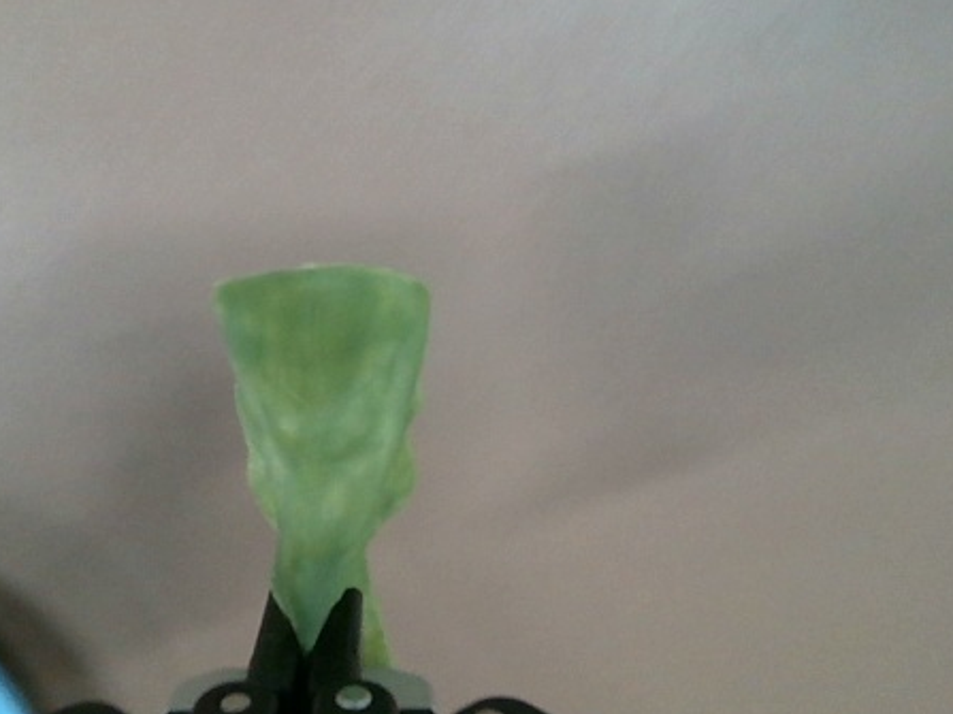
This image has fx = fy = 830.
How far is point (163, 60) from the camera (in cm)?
27.6
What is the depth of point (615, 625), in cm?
31.9
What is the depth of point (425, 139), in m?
0.279
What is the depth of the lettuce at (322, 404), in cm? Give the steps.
Physical size ≈ 6.4 cm
Endpoints: (322, 267), (322, 623)
Size in the image = 623 - 267 = 356 px
Depth = focal length * physical size / size in the image = 830 * 6.4 / 356 = 14.9 cm
